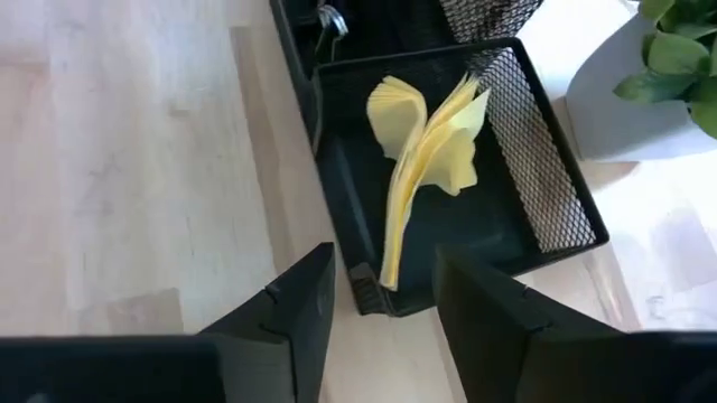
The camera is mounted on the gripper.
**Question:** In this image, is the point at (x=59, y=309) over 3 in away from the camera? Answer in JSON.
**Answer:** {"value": true}

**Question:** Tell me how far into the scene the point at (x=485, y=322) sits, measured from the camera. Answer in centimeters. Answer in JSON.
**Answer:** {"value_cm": 7.5}

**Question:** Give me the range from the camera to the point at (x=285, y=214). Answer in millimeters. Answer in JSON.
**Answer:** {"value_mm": 183}

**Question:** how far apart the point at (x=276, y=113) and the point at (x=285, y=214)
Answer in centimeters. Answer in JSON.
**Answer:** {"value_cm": 5.6}

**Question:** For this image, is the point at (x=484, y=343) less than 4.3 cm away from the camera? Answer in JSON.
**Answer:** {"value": false}

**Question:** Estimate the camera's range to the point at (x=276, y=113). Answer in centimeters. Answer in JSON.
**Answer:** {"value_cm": 19.6}

